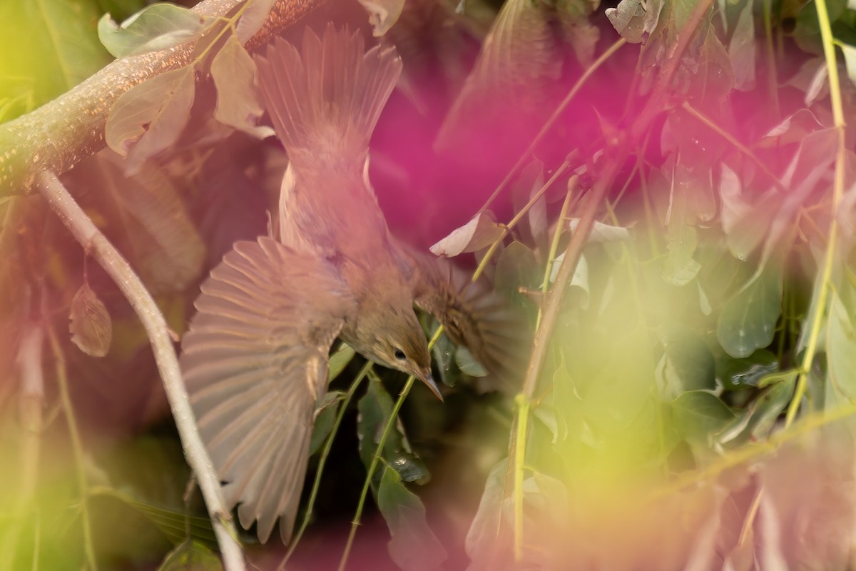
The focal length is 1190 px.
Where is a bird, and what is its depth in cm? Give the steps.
Location: (317, 285)
Edge pixels: (261, 537), (359, 37)
Size in pixels = sqrt((359 - 261)^2 + (537 - 37)^2) = 510 px
Real size: about 16.1 cm
Depth = focal length * real size / size in pixels = 1190 * 16.1 / 510 = 37.6 cm
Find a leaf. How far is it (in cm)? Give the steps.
Location: (155, 227)
Edge pixels: (115, 155), (187, 287)
Size in pixels = sqrt((187 - 115)^2 + (287 - 155)^2) = 150 px
Real size: about 5.0 cm
Depth = focal length * real size / size in pixels = 1190 * 5.0 / 150 = 39.7 cm
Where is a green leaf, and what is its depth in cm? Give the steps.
Location: (150, 116)
Edge pixels: (118, 153), (192, 68)
Size in pixels = sqrt((192 - 118)^2 + (153 - 68)^2) = 113 px
Real size: about 2.9 cm
Depth = focal length * real size / size in pixels = 1190 * 2.9 / 113 = 30.5 cm
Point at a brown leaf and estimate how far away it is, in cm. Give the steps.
Location: (90, 322)
Edge pixels: (82, 285), (98, 356)
Size in pixels = sqrt((98 - 82)^2 + (356 - 285)^2) = 73 px
Real size: about 2.2 cm
Depth = focal length * real size / size in pixels = 1190 * 2.2 / 73 = 35.9 cm
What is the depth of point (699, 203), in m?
0.319
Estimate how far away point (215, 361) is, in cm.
34.9
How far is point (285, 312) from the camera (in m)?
0.369
